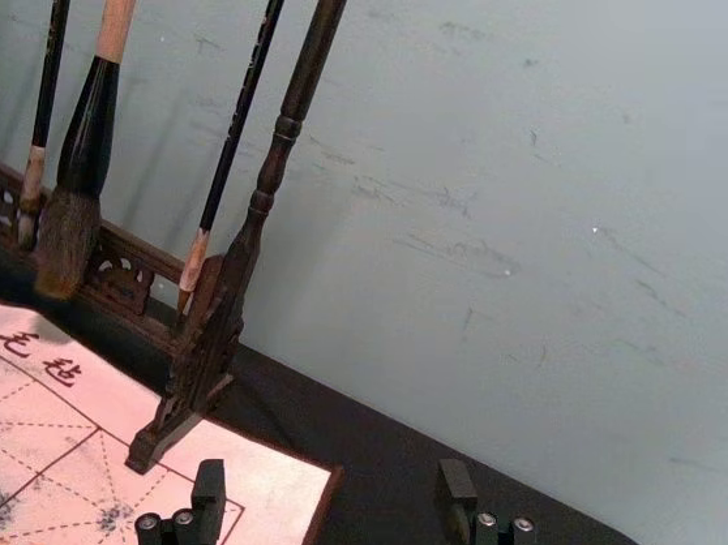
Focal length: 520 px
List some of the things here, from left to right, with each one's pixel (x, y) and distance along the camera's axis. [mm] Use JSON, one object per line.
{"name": "calligraphy brush", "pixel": [30, 192], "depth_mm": 311}
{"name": "calligraphy brush", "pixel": [69, 224], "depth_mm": 288}

